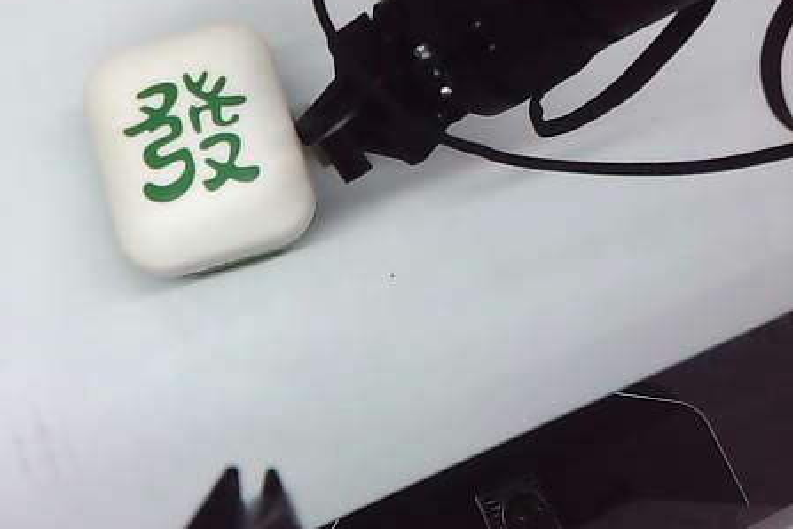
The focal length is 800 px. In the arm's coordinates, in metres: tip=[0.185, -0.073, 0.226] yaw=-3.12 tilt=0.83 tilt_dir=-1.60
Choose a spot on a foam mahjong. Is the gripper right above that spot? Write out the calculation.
Foam mahjong: at (203, 155)
Going straight down, the gripper lands at: (266, 457)
Gap right in the image ~ -0.031 m
Gap up in the image ~ 0.121 m
Image right, in the arm's axes = (cos(yaw), sin(yaw)) = (cos(-3.12), sin(-3.12)) = (-1.000, -0.022)
Image up, in the arm's axes = (-sin(yaw), cos(yaw)) = (0.022, -1.000)
Move = gap right * image right + gap up * image up = -0.031 * (-1.000, -0.022) + 0.121 * (0.022, -1.000) = (0.034, -0.120) m
Goal = tip + move = (0.185, -0.073) + (0.034, -0.120) = (0.219, -0.193) m
Distance to move = sqrt(0.034**2 + (-0.120)**2) = 0.125 m
Lined up (within 0.02 m)? 0.125 >= 0.02, so no
